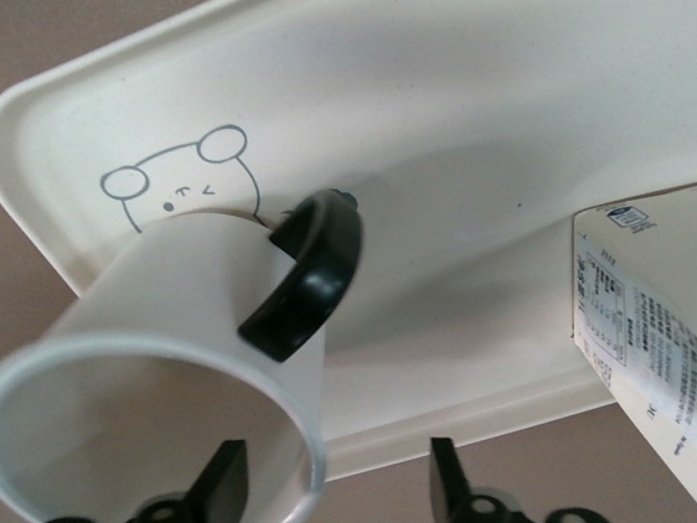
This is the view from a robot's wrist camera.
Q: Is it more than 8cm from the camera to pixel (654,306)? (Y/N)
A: Y
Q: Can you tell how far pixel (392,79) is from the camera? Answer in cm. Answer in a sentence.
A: In this image, the depth of pixel (392,79) is roughly 17.0cm.
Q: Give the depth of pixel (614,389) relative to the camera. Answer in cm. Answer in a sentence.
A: From where the picture was taken, pixel (614,389) is about 19.1cm away.
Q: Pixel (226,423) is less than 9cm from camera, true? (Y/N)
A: N
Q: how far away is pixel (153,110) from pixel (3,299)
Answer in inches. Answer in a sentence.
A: Taking depth into account, pixel (3,299) and pixel (153,110) are 4.5in apart.
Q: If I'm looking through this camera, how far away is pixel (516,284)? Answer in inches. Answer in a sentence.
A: Pixel (516,284) has a depth from the camera of 8.3in.
